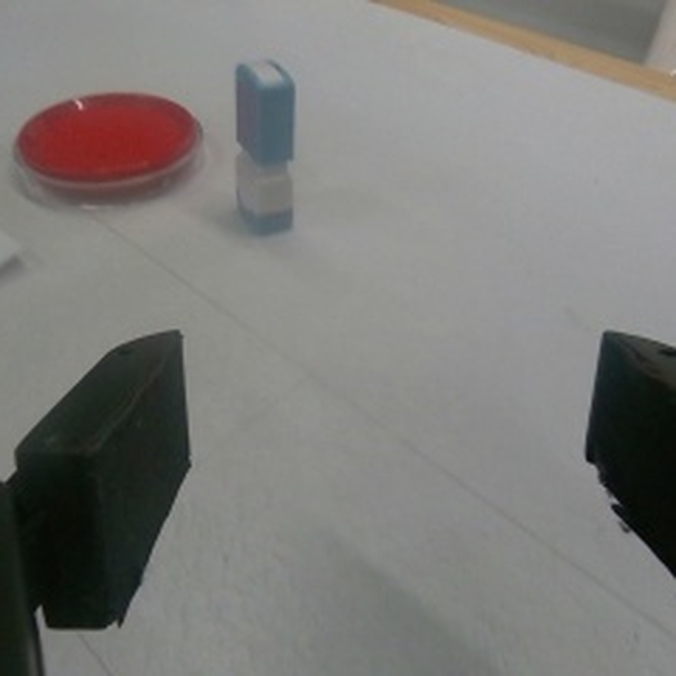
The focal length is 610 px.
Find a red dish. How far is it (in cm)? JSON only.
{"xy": [108, 139], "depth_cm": 26.8}
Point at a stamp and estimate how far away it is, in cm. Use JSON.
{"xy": [263, 145], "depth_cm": 21.8}
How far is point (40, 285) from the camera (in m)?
0.22
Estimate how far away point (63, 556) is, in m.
0.07
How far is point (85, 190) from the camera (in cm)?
24.6
